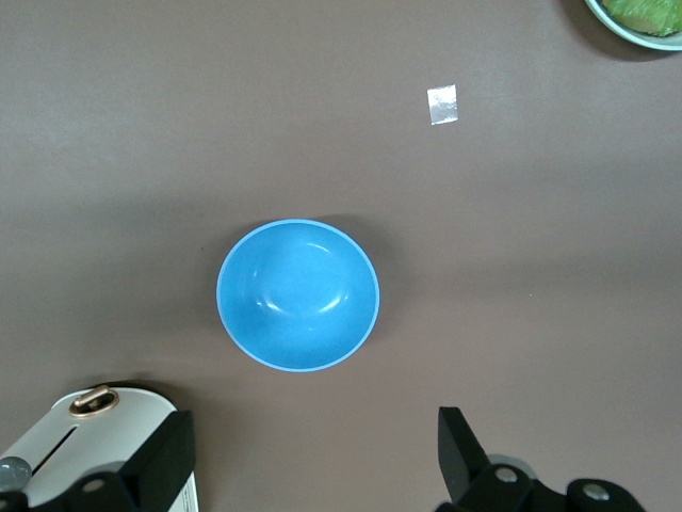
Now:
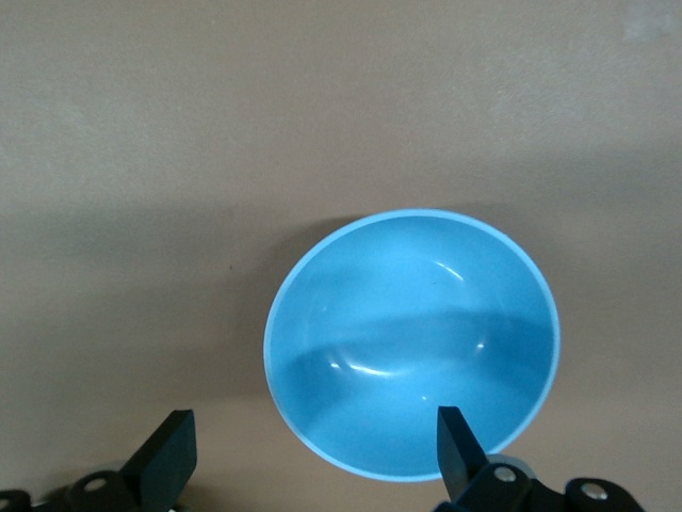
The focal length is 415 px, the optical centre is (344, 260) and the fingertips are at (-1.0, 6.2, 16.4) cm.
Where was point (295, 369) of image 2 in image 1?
[237, 308]
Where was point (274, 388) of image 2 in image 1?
[224, 319]
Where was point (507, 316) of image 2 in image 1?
[357, 282]
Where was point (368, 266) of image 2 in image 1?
[280, 248]
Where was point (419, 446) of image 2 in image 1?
[309, 353]
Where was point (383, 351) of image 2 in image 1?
[289, 299]
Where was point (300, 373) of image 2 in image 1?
[240, 311]
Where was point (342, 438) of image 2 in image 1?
[263, 347]
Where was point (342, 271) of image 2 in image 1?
[263, 250]
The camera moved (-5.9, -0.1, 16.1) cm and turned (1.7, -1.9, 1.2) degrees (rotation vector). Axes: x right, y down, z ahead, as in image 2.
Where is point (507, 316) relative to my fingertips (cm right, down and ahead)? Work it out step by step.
Same point in image 1: (357, 282)
Lens distortion: small
Without the rotation = (357, 282) rotated by (-1.7, 1.9, -1.2) degrees = (371, 294)
Shift in x = 371 - 507 = -136 px
Pixels from centre = 371 - 344 = 27 px
Depth = (focal length * move right - pixels from centre * move ahead) / shift = (415 * (-5.9) - 27 * 16.1) / (-136) = (-2448.5 - 434.7) / (-136) = -2883.2 / (-136) = 21.2 cm
Right of the camera = (x - centre x) * depth / focal length = (507 - 344) * 21.2 / 415 = 8.3 cm
Down from the camera = (y - centre y) * depth / focal length = (316 - 260) * 21.2 / 415 = 2.9 cm
Offset = (right, down, depth) - fingertips = (8.3, 2.9, 21.2) - (-1.0, 6.2, 16.4) = (9.3, -3.3, 4.8) cm
Would the fingertips close on that exact spot? no
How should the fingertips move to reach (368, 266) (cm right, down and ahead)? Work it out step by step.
Same point in image 1: (280, 248)
Lens distortion: small
Without the rotation = (280, 248) rotated by (-1.7, 1.9, -1.2) degrees = (294, 262)
Shift in x = 294 - 368 = -74 px
Pixels from centre = 294 - 344 = -50 px
Depth = (focal length * move right - pixels from centre * move ahead) / shift = (415 * (-5.9) - (-50) * 16.1) / (-74) = (-2448.5 - (-805)) / (-74) = -1643.5 / (-74) = 22.2 cm
Right of the camera = (x - centre x) * depth / focal length = (368 - 344) * 22.2 / 415 = 1.3 cm
Down from the camera = (y - centre y) * depth / focal length = (266 - 260) * 22.2 / 415 = 0.3 cm
Offset = (right, down, depth) - fingertips = (1.3, 0.3, 22.2) - (-1.0, 6.2, 16.4) = (2.3, -5.9, 5.8) cm
Would the fingertips close on that exact spot? no
